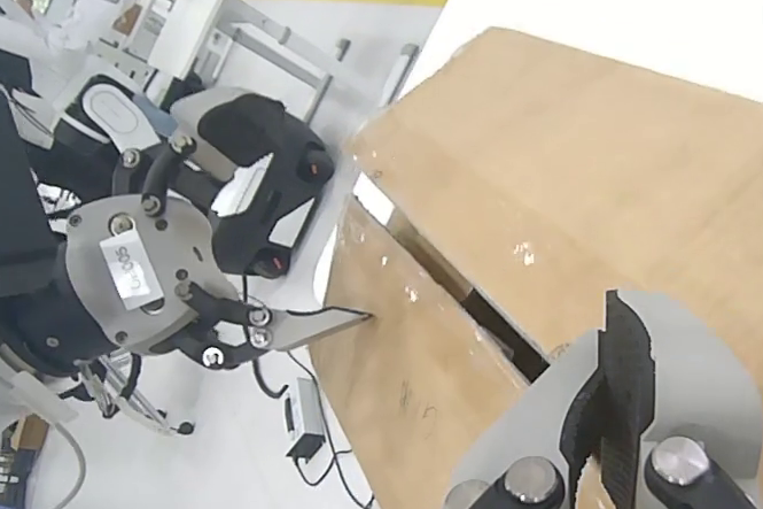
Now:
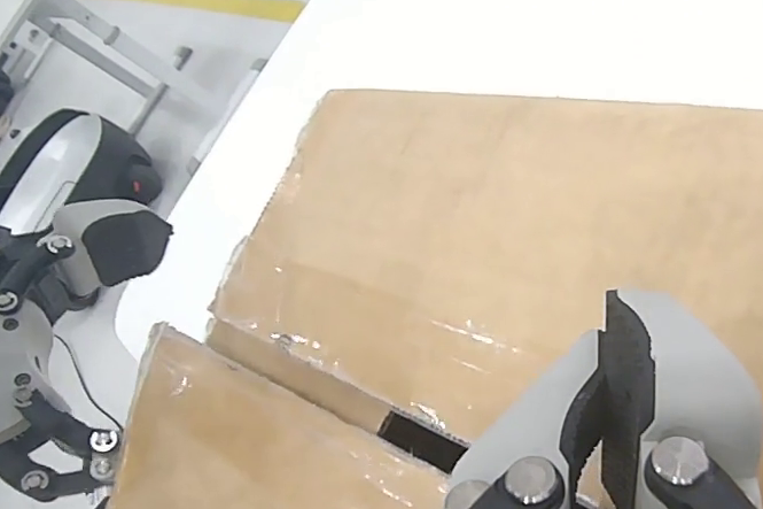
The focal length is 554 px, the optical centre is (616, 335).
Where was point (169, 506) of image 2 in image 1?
[378, 418]
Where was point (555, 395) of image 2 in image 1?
moved
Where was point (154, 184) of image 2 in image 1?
[328, 165]
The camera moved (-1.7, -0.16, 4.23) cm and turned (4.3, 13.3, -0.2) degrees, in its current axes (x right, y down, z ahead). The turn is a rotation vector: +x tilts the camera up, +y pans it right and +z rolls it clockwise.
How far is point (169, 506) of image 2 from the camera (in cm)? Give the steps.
Match in image 1: (378, 418)
Lens distortion: too large to triangulate
Estimated depth ≈ 19.2 cm
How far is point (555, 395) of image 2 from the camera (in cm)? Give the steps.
Match in image 1: it moved, so can't triangulate
Estimated depth ≈ 10.7 cm
